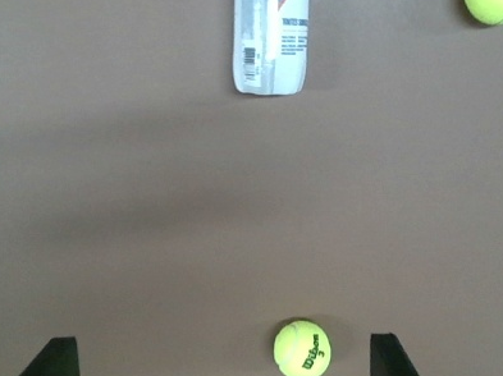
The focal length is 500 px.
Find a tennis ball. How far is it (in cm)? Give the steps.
Location: (302, 349)
Opposite edges: (273, 351), (330, 351)
Size in the image = 330 − 273 = 57 px
Real size ≈ 6.9 cm
Depth = focal length × real size ÷ size in the image = 500 × 6.9 ÷ 57 = 60.5 cm
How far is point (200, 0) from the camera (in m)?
0.53
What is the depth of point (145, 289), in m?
0.62
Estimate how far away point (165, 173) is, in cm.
57.8
